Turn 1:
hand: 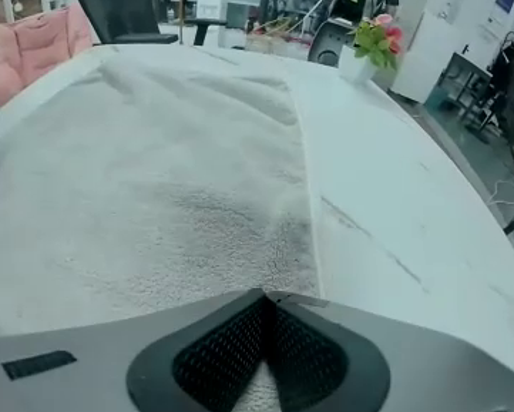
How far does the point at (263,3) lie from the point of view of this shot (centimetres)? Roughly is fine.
216 centimeters
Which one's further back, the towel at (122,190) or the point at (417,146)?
The point at (417,146)
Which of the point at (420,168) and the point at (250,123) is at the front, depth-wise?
The point at (250,123)
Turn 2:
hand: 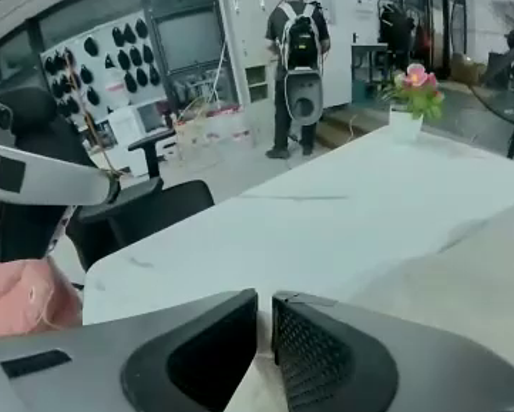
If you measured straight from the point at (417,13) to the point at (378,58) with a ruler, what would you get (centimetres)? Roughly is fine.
165 centimeters
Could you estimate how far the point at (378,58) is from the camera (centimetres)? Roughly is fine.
259 centimeters
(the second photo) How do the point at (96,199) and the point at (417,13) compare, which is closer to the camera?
The point at (96,199)
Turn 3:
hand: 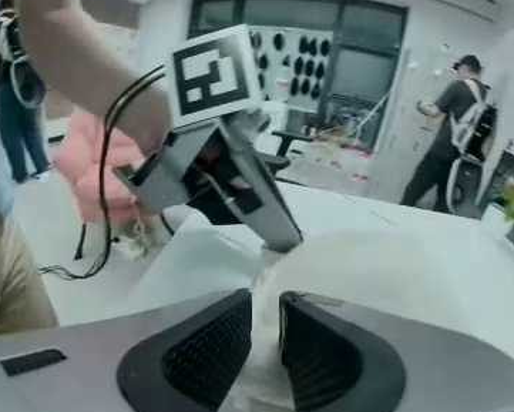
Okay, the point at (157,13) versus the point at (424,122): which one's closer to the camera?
The point at (424,122)
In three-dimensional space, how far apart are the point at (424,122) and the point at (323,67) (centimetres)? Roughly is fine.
160 centimeters
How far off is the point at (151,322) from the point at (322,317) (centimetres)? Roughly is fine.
7 centimeters
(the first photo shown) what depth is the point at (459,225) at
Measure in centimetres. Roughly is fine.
18 centimeters
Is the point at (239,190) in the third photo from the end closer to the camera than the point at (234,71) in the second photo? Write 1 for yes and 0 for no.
1
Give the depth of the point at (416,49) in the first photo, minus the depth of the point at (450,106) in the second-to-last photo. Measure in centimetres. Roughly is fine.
-29 centimeters
